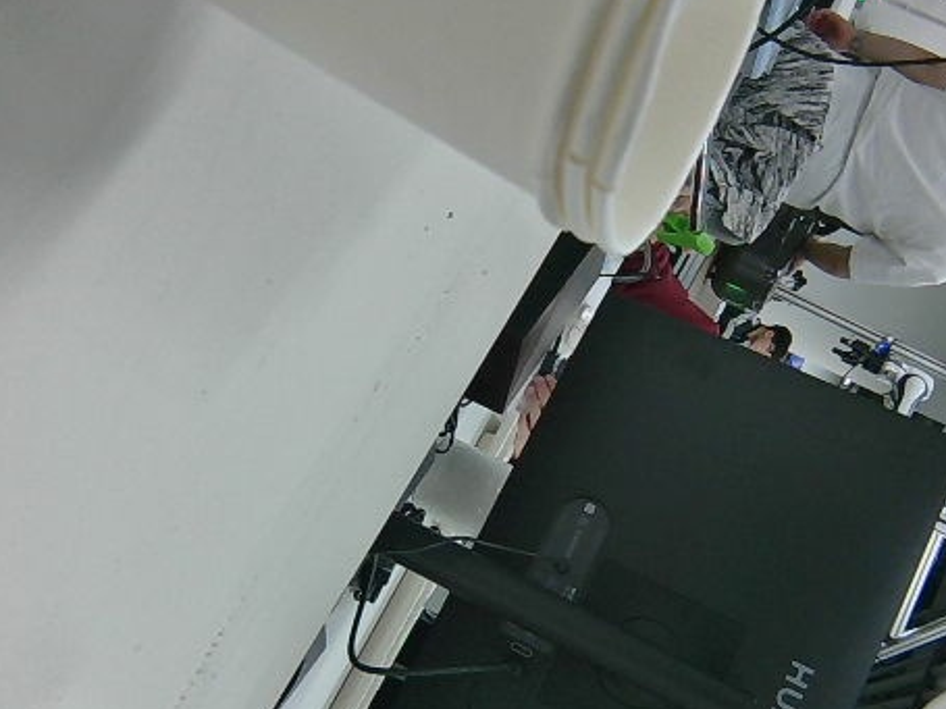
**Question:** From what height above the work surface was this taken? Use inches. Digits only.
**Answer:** 5.9

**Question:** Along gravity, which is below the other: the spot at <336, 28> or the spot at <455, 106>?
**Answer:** spot at <336, 28>

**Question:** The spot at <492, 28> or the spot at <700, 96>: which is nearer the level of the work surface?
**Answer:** spot at <492, 28>

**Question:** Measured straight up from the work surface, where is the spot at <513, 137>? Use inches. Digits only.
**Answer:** 3.9

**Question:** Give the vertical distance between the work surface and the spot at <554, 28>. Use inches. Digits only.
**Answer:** 4.0

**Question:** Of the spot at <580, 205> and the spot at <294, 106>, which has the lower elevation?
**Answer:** spot at <294, 106>

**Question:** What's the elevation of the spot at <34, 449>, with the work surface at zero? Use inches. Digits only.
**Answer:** 0.0

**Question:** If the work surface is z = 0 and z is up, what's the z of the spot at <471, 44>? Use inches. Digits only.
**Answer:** 3.4

